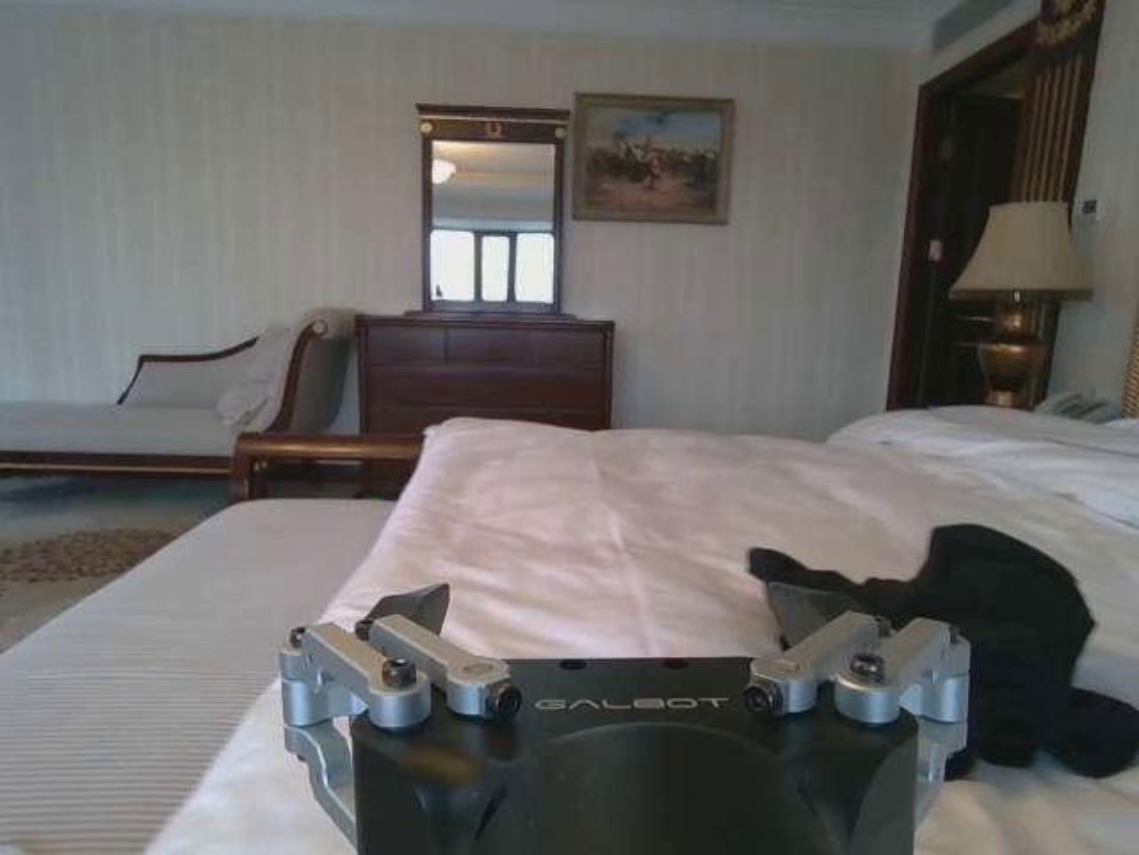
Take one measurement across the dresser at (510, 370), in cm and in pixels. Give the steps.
Physical size ≈ 113.4 cm
Endpoints: (359, 375), (610, 368)
Size in pixels = √((610 − 359)² + (375 − 368)²) = 251 px
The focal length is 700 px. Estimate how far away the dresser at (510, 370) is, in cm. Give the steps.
Depth = focal length × physical size ÷ size in pixels = 700 × 113.4 ÷ 251 = 316.3 cm
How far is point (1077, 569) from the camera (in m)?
0.81
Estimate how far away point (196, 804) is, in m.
0.40
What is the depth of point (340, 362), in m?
3.26
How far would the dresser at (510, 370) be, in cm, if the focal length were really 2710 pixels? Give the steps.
Depth = focal length × physical size ÷ size in pixels = 2710 × 113.4 ÷ 251 = 1224.4 cm
